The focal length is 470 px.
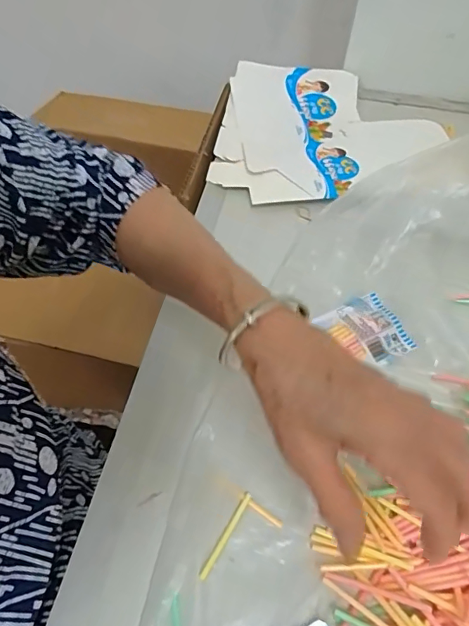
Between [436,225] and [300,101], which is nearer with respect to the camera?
[436,225]

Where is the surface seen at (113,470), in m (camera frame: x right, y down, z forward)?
(-0.089, 0.116, 0.342)

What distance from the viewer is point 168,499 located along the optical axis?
33.2 cm

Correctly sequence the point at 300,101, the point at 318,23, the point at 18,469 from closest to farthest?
the point at 18,469 < the point at 300,101 < the point at 318,23

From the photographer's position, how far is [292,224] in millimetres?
501

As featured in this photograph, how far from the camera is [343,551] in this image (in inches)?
9.30

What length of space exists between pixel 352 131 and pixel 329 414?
0.47 metres

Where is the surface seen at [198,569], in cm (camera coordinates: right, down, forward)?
(-2.3, 16.7, 30.4)

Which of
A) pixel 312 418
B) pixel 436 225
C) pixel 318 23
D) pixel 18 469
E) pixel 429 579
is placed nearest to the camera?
pixel 312 418

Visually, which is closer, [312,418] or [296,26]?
[312,418]

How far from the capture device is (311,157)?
553 millimetres

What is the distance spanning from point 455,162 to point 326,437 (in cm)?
32.9

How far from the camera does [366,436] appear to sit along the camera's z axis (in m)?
0.21

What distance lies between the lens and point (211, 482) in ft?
1.11

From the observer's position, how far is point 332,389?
0.21 m

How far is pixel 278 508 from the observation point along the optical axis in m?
0.33

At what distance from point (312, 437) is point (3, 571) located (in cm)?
17.8

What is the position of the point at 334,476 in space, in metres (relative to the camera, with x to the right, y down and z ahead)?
(0.049, 0.080, 0.228)

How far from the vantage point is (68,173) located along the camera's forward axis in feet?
0.96

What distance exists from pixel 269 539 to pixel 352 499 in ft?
0.37

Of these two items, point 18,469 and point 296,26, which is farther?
point 296,26

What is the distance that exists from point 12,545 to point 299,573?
178 millimetres

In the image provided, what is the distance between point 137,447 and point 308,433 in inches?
7.05
